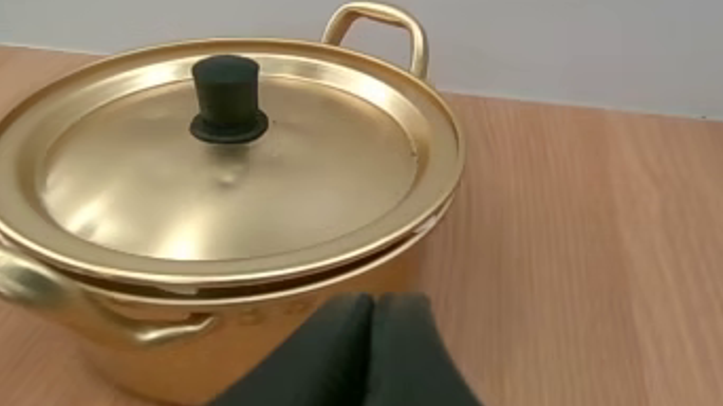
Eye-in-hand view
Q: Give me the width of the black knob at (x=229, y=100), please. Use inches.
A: 0.8 in
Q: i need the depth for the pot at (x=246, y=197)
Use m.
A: 0.263 m
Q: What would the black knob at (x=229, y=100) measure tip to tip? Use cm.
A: 3.1 cm
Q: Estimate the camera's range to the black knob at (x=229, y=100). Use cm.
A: 27.8 cm
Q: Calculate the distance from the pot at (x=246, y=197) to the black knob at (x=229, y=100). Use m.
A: 0.037 m
